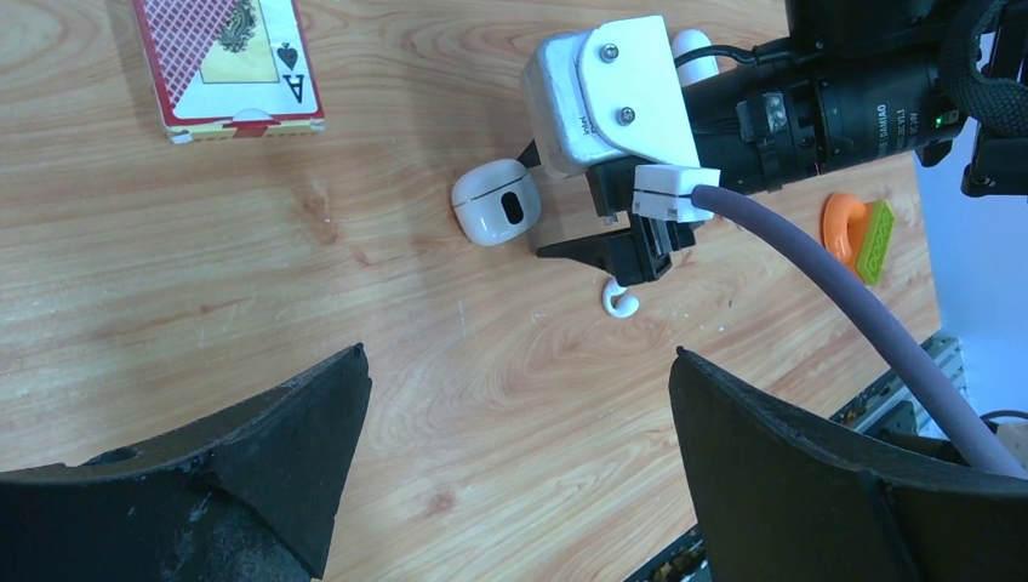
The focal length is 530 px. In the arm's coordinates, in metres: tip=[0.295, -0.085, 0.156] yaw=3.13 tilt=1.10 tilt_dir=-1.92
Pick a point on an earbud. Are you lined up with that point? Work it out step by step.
Earbud: pixel (626, 308)
Where the gripper would land, going straight down: (364, 353)
Gap right in the picture ≈ 0.181 m
Gap up in the picture ≈ 0.032 m
Picture right, in the arm's axes = (cos(yaw), sin(yaw)) = (cos(3.13), sin(3.13)) = (-1.000, 0.012)
Picture up, in the arm's axes = (-sin(yaw), cos(yaw)) = (-0.012, -1.000)
Move = gap right × picture right + gap up × picture up = 0.181 × (-1.000, 0.012) + 0.032 × (-0.012, -1.000) = (-0.181, -0.030) m
New position = tip + move = (0.295, -0.085) + (-0.181, -0.030) = (0.114, -0.115) m
Length of the move = √((-0.181)² + (-0.030)²) = 0.183 m
Lined up (within 0.02 m)? 0.183 ≥ 0.02, so no
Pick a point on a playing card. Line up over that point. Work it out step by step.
Playing card: pixel (226, 45)
Where the gripper would land, going straight down: (364, 353)
Gap right in the picture ≈ -0.074 m
Gap up in the picture ≈ 0.133 m
Picture right, in the arm's axes = (cos(yaw), sin(yaw)) = (cos(3.13), sin(3.13)) = (-1.000, 0.012)
Picture up, in the arm's axes = (-sin(yaw), cos(yaw)) = (-0.012, -1.000)
Move = gap right × picture right + gap up × picture up = -0.074 × (-1.000, 0.012) + 0.133 × (-0.012, -1.000) = (0.072, -0.134) m
New position = tip + move = (0.295, -0.085) + (0.072, -0.134) = (0.367, -0.219) m
Length of the move = √(0.072² + (-0.134)²) = 0.152 m
Lined up already (within 0.02 m)? 0.152 ≥ 0.02, so no
